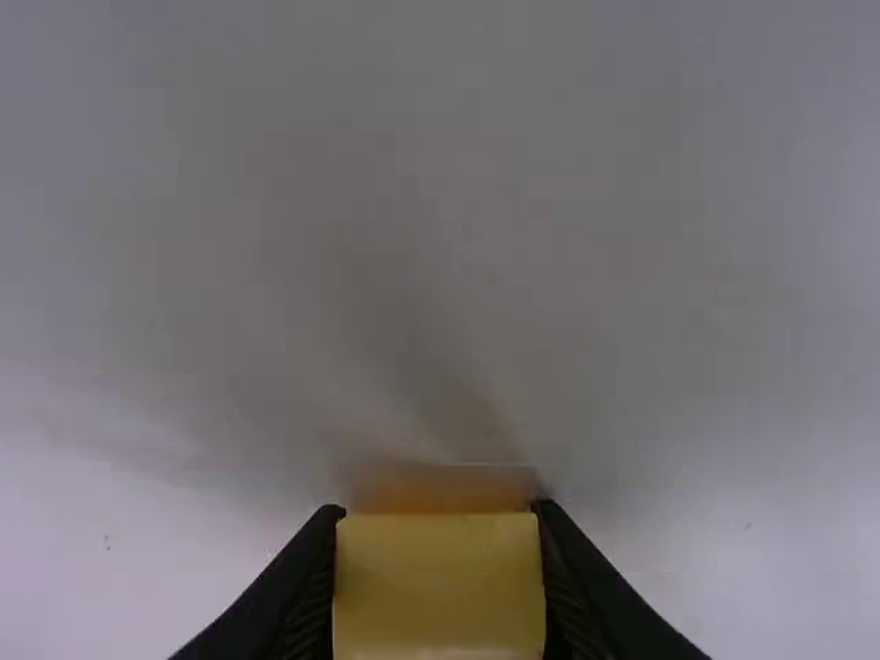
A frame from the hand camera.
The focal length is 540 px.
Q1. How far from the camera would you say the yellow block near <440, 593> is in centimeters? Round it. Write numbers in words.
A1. Eight centimetres

